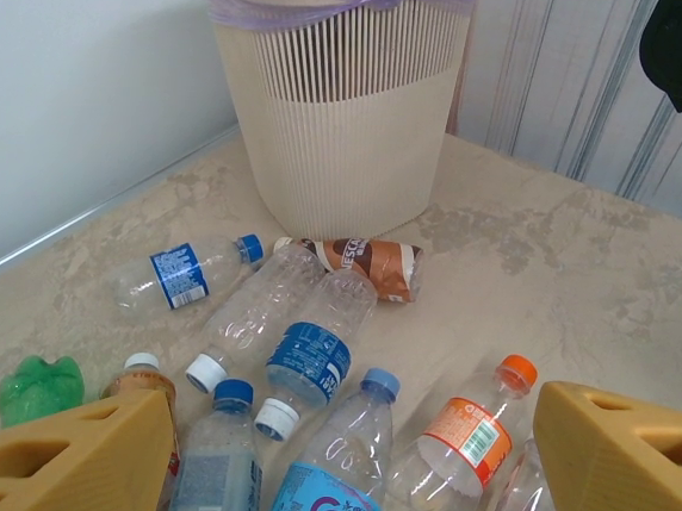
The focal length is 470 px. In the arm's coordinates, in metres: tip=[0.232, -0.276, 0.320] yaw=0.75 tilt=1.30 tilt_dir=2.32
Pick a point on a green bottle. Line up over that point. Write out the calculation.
Green bottle: pixel (41, 388)
Going straight down, the gripper lands: below the picture
Gap right in the picture ~ -0.246 m
Gap up in the picture ~ 0.144 m
Picture right, in the arm's axes = (cos(yaw), sin(yaw)) = (cos(0.75), sin(0.75)) = (0.732, 0.682)
Picture up, in the arm's axes = (-sin(yaw), cos(yaw)) = (-0.682, 0.732)
Move = gap right * picture right + gap up * picture up = -0.246 * (0.732, 0.682) + 0.144 * (-0.682, 0.732) = (-0.278, -0.062) m
New position = tip + move = (0.232, -0.276) + (-0.278, -0.062) = (-0.046, -0.338) m
Length of the move = sqrt((-0.278)**2 + (-0.062)**2) = 0.285 m
Already lined up (within 0.02 m)? 0.285 >= 0.02, so no
